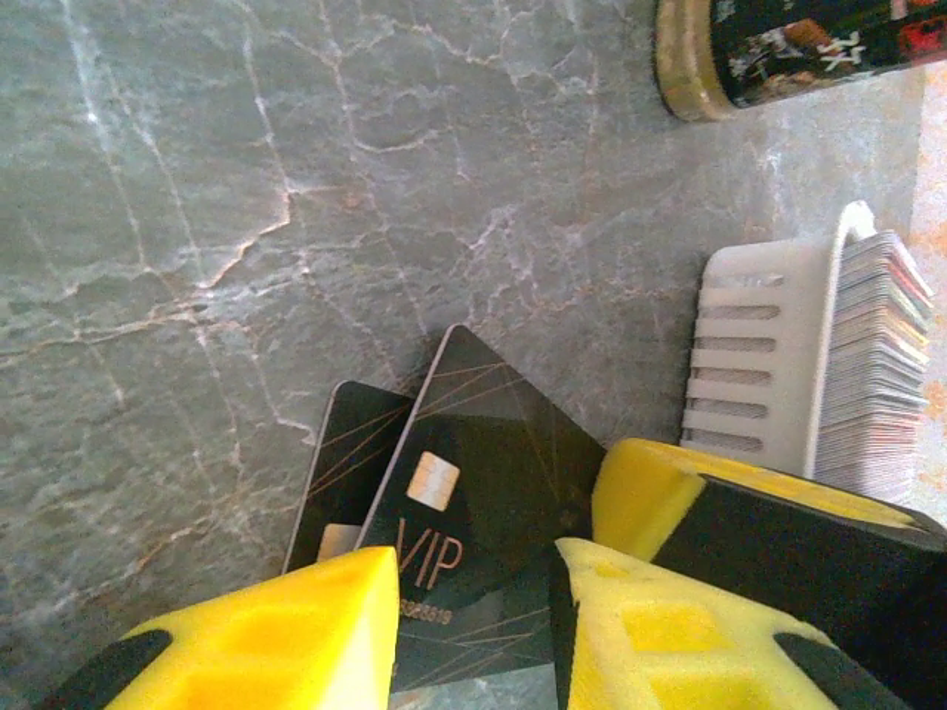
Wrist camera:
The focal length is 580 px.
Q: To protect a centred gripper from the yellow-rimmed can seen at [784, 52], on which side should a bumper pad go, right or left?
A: right
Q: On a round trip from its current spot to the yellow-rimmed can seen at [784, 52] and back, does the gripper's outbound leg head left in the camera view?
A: no
